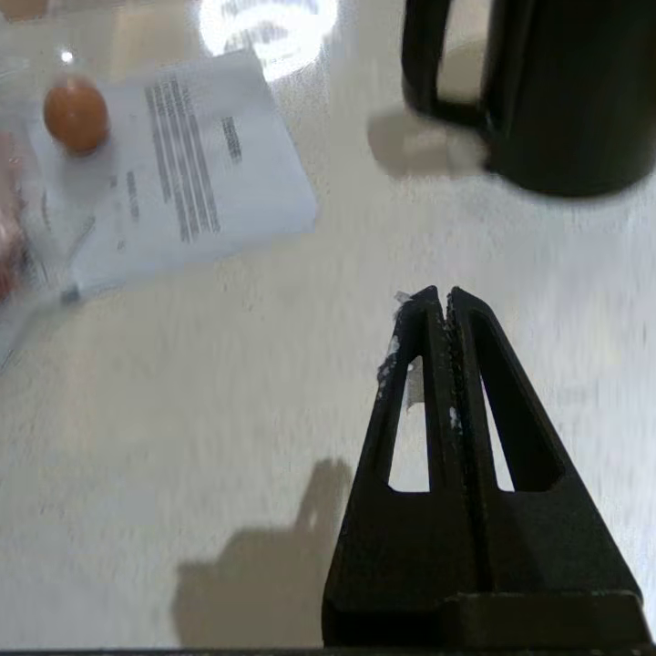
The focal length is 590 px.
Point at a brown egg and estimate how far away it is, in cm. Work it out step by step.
Location: (74, 101)
Edge pixels: (53, 137), (100, 94)
Size in the image = √((100 − 53)² + (137 − 94)²) = 64 px
Real size ≈ 4.8 cm
Distance = focal length × real size ÷ size in the image = 590 × 4.8 ÷ 64 = 44.2 cm
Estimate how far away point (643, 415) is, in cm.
32.9
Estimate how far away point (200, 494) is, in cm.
32.6
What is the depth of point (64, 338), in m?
0.380
